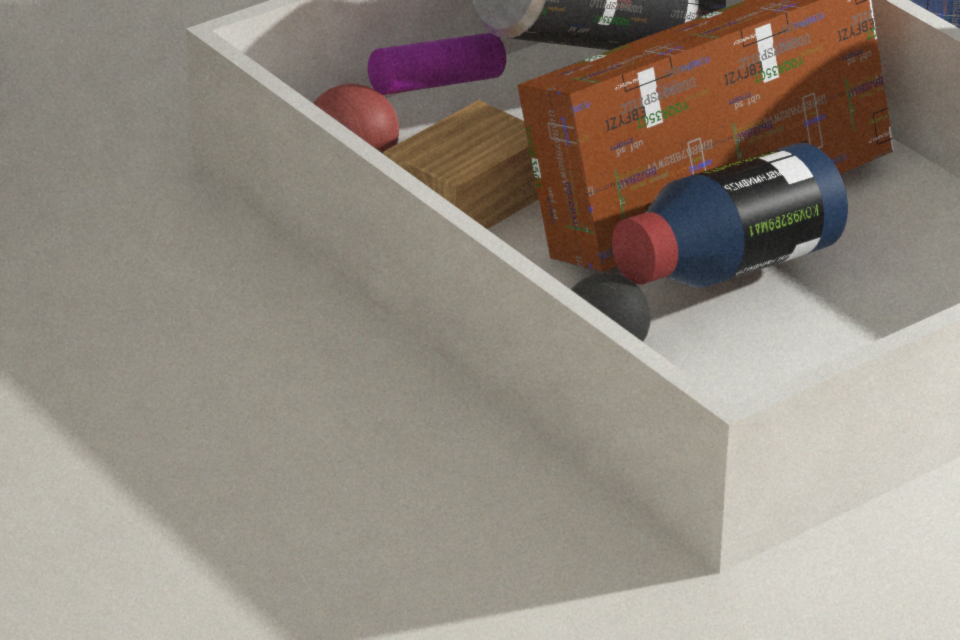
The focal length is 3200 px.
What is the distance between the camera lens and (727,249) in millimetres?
1419

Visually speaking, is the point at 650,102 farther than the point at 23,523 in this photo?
Yes

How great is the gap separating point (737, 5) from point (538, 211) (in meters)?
0.14

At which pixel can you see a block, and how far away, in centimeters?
[473, 162], 150.2 centimeters

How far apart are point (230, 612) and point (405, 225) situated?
0.22 m

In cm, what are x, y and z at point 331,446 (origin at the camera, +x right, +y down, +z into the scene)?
(-6.4, 5.5, 137.9)

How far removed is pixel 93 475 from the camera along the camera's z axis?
1.36 meters

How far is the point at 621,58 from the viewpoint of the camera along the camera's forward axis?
1479 millimetres

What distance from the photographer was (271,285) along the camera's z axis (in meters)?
1.48

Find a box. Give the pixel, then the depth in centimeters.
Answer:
[699, 111], 148.2 centimeters

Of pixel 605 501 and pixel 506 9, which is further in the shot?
pixel 506 9

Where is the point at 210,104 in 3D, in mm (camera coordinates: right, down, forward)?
(-129, -104, 1537)

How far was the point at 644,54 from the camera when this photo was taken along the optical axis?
147.8 centimetres

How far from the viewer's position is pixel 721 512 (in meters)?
1.29

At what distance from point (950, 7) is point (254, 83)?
1.176 feet

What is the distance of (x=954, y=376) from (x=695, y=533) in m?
0.13

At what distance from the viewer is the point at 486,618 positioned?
1.28m

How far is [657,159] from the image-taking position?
147.2 centimetres
